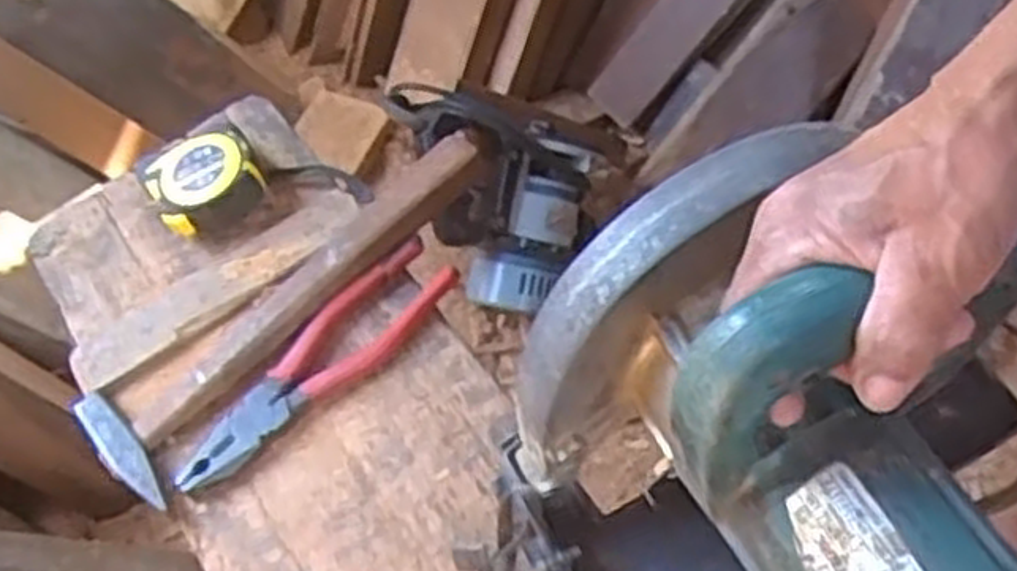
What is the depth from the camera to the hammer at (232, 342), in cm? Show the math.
Edges: (463, 130), (128, 486)
True size across the view ≈ 29.3 cm
Apparent size = √((463 - 128)² + (486 - 130)²) = 489 px
Focal length ≈ 1110 px
Distance = focal length · true size / apparent size = 1110 · 29.3 / 489 = 66.5 cm
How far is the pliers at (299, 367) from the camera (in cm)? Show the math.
Edges: (422, 244), (176, 491)
True size across the view ≈ 20.3 cm
Apparent size = √((422 - 176)² + (491 - 244)²) = 349 px
Distance = focal length · true size / apparent size = 1110 · 20.3 / 349 = 64.6 cm
